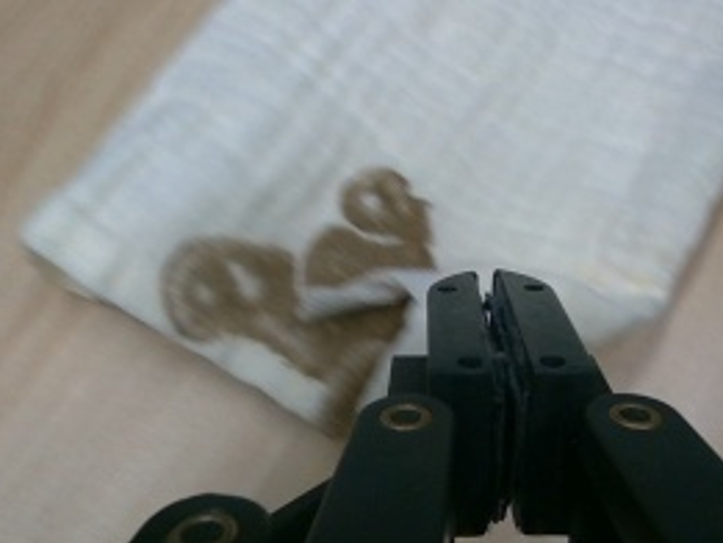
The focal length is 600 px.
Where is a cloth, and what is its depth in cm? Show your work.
Pixel: (364, 148)
Edge pixels: (34, 216), (707, 216)
Size in pixels = 707 - 34 = 673 px
Physical size ≈ 17.8 cm
Depth = focal length × physical size / size in pixels = 600 × 17.8 / 673 = 15.9 cm
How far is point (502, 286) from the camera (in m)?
0.108
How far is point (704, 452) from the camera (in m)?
0.067
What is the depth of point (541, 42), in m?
0.181
